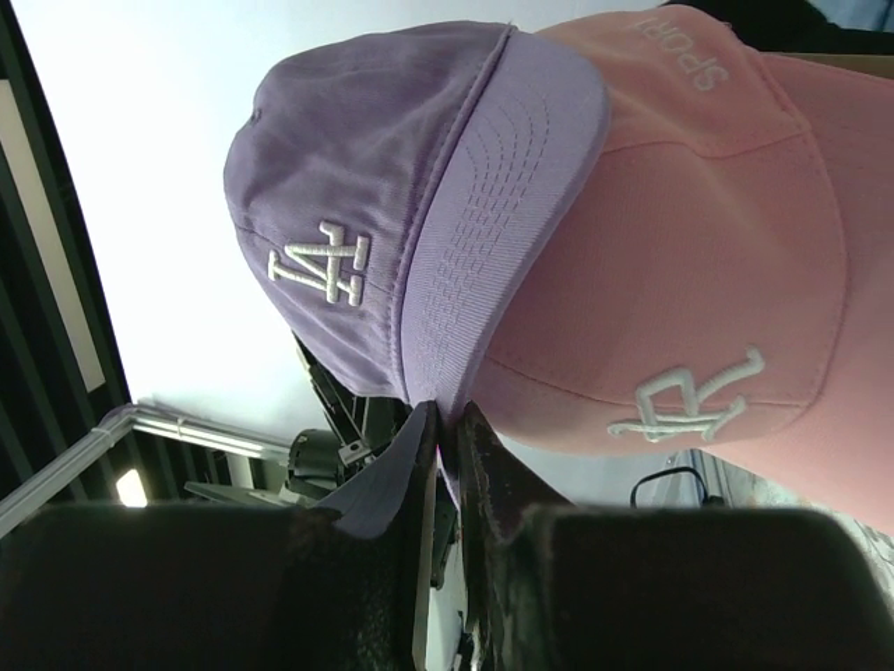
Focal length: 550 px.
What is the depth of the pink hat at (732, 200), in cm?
18.3
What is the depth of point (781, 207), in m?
0.164
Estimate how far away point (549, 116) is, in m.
0.146
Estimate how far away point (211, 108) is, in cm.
67.2
